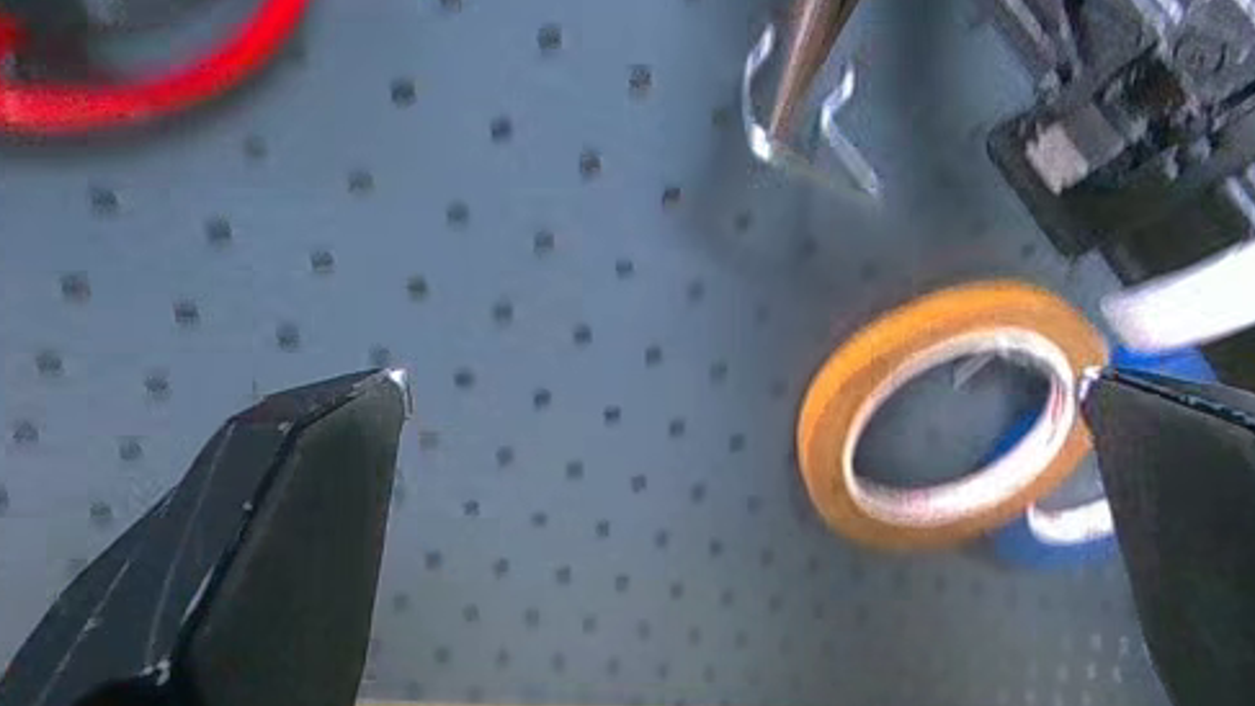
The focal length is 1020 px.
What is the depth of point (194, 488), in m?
0.073
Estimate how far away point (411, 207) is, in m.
0.239
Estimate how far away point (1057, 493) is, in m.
0.384
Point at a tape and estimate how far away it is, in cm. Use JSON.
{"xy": [1016, 323], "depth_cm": 30.9}
